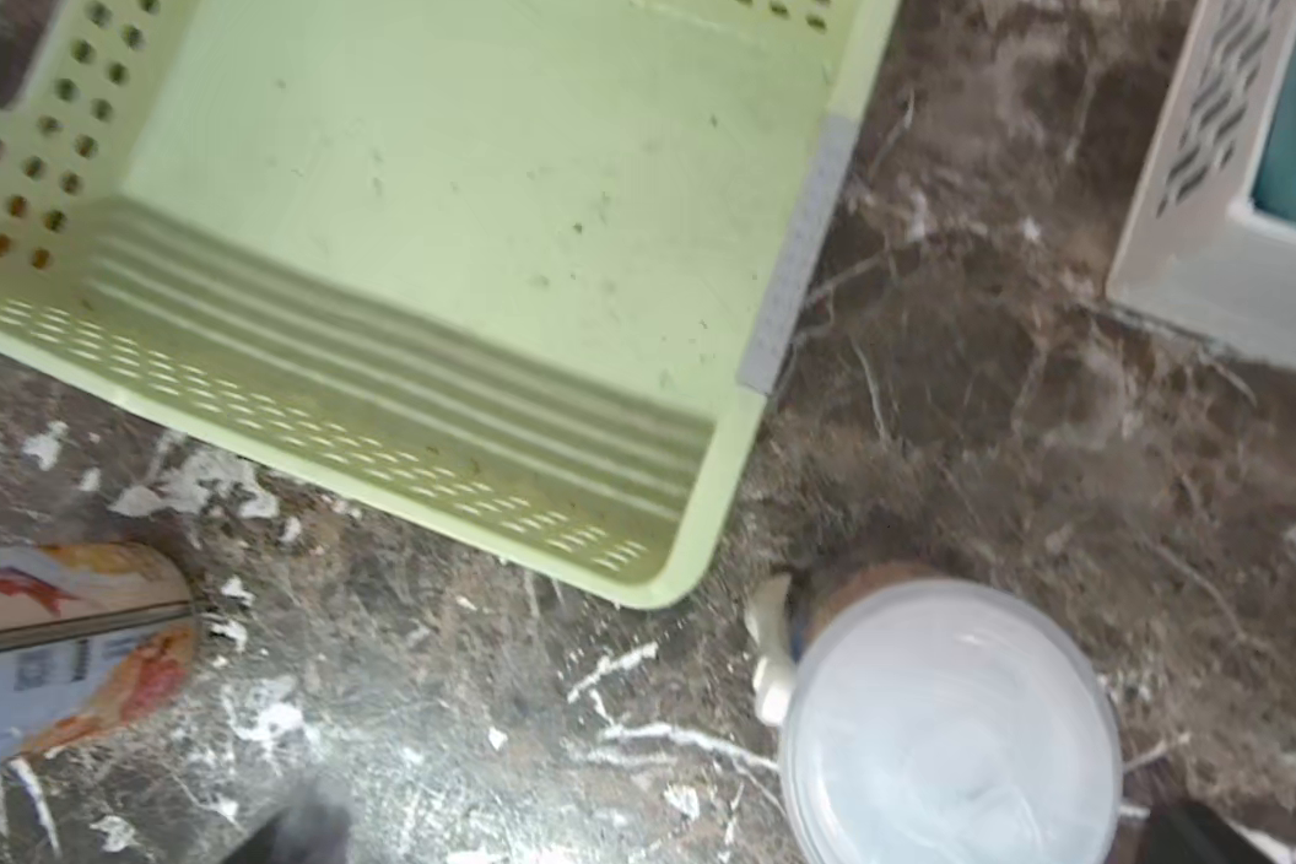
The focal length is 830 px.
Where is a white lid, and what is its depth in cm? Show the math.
Location: (946, 748)
Edge pixels: (781, 768), (1119, 768)
Size in the image = 1119 - 781 = 338 px
Real size ≈ 6.6 cm
Depth = focal length * real size / size in the image = 830 * 6.6 / 338 = 16.2 cm
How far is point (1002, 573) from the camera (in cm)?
30.3
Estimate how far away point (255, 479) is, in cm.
32.6
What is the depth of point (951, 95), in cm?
32.6
